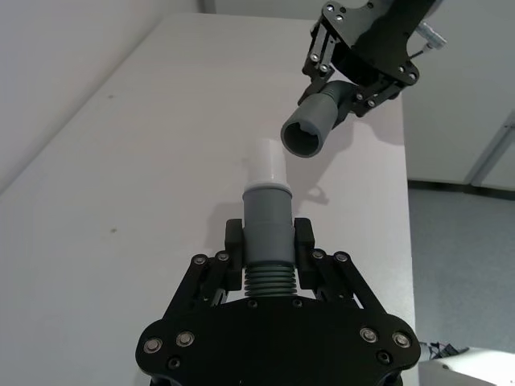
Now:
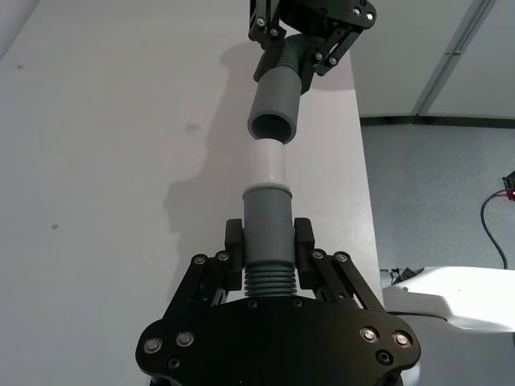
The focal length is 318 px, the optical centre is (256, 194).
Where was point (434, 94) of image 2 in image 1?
[490, 165]
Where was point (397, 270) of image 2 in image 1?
[437, 345]
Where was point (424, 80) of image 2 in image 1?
[479, 150]
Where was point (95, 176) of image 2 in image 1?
[155, 192]
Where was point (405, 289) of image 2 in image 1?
[445, 367]
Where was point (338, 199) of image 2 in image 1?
[377, 245]
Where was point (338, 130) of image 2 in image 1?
[383, 181]
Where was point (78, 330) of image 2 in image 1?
[117, 324]
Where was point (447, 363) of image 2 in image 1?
out of view
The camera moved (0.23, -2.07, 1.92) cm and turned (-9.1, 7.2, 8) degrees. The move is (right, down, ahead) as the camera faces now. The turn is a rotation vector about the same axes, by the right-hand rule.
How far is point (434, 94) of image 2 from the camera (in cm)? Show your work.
In image 1: (490, 165)
Lens distortion: small
With the camera's turn undone = (490, 165) rotated by (9.1, -7.2, -8) degrees = (431, 89)
Disparity in y = 89 - 94 = -5 px, too small to triangulate
Depth: about 106.1 cm
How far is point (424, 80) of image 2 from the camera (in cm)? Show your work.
In image 1: (479, 150)
Lens distortion: small
With the camera's turn undone = (479, 150) rotated by (9.1, -7.2, -8) degrees = (420, 75)
Disparity in y = 75 - 80 = -5 px, too small to triangulate
Depth: about 102.2 cm
